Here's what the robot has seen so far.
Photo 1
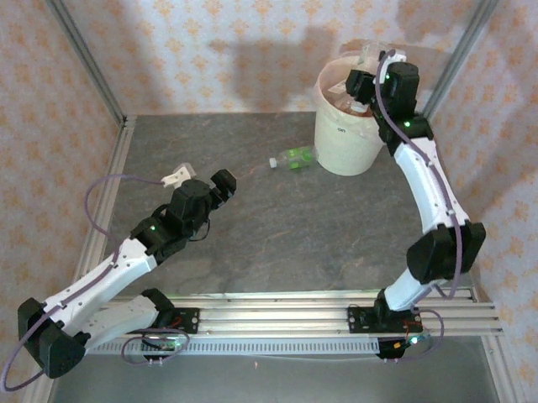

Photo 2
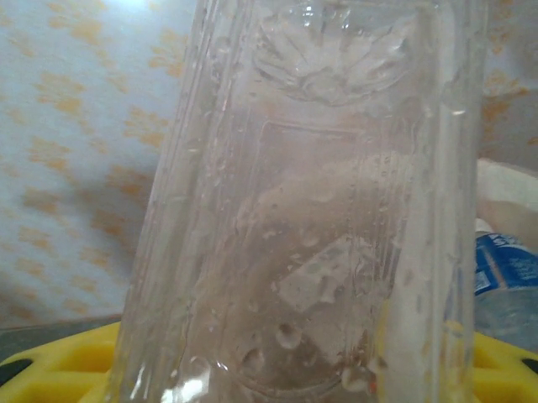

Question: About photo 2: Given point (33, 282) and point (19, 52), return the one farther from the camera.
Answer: point (33, 282)

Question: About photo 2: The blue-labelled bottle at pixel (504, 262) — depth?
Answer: approx. 19.4 centimeters

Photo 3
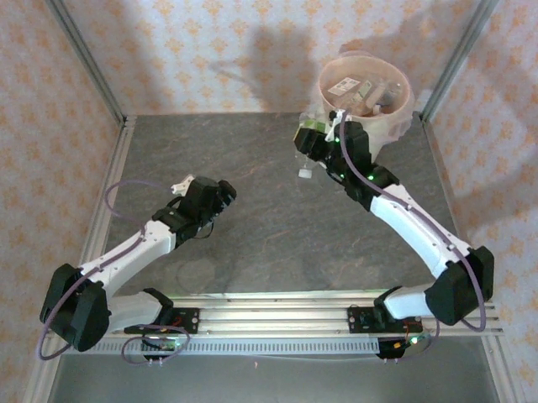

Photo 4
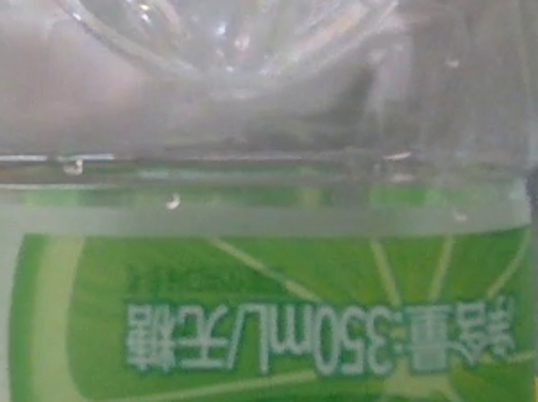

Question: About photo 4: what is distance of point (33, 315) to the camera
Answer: approx. 5.6 centimeters

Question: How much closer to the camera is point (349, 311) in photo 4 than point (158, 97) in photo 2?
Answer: 29.0 centimeters

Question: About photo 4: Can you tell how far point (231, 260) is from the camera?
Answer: approx. 5.6 centimeters

